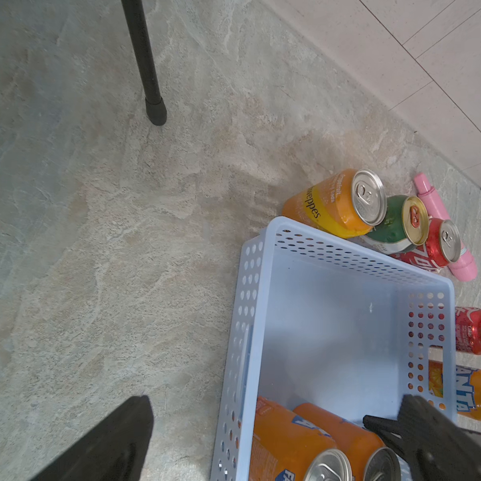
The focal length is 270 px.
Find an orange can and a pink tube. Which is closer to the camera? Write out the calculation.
Orange can: pixel (342, 206), depth: about 25.4 cm
Pink tube: pixel (468, 273), depth: about 53.7 cm
Compare the depths: 25.4 < 53.7
Closer: orange can
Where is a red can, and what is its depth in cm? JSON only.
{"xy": [476, 323], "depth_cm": 37.6}
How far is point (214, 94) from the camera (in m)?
0.308
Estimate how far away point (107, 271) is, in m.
0.233
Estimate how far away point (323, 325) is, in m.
0.355
